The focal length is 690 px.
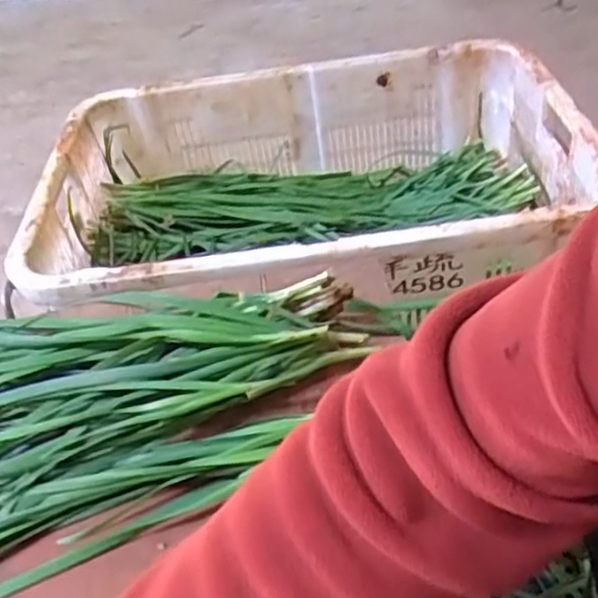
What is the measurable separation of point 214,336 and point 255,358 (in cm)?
3.9

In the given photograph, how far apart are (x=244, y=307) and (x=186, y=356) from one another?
6.1 cm

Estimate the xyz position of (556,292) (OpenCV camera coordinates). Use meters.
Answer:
(0.093, -0.002, 0.249)

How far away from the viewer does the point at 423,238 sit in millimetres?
672

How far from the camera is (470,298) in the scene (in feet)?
1.00

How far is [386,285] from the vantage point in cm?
71.5

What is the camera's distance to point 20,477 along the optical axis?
505mm

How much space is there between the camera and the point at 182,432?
1.739 ft

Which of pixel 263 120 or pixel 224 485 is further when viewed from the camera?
pixel 263 120

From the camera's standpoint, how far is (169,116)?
960 millimetres

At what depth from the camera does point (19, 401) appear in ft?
1.82

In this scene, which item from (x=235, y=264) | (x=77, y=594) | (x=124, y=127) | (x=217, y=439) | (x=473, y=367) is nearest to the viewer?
(x=473, y=367)

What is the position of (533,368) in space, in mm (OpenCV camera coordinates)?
(86, 25, 252)

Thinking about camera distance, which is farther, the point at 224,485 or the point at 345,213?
the point at 345,213

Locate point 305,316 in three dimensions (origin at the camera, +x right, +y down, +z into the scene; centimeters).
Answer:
(0.5, 1.4, 56.3)

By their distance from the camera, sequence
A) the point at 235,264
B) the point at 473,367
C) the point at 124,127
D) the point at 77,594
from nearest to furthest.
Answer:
the point at 473,367 < the point at 77,594 < the point at 235,264 < the point at 124,127

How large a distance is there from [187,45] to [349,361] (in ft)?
4.16

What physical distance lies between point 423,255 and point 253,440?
0.949 ft

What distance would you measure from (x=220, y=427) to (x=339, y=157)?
0.61 metres

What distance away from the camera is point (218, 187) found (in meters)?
0.96

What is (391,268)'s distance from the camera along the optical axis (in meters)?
0.69

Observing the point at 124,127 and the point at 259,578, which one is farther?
the point at 124,127

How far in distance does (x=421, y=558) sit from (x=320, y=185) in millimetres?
774
